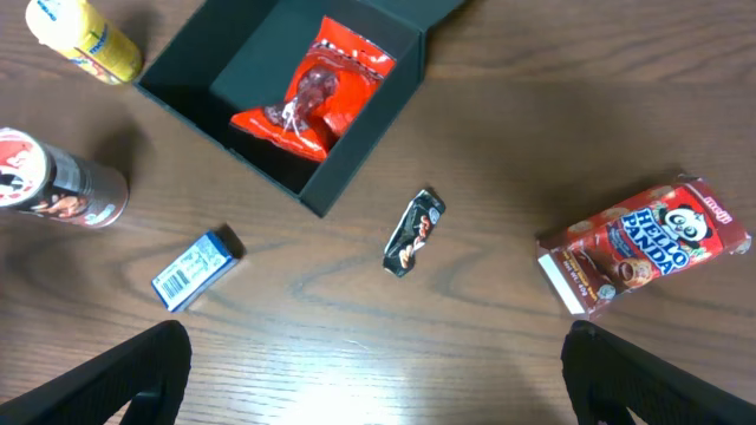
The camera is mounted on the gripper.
**Question:** Determine the length of the dark wrapper at pixel (x=427, y=208). Round it.
**Answer:** I'd put the dark wrapper at pixel (x=427, y=208) at 3in.

**Question:** From where this photo was taken, how far away is the red can at pixel (x=62, y=188)? Round it.
**Answer:** Roughly 13in.

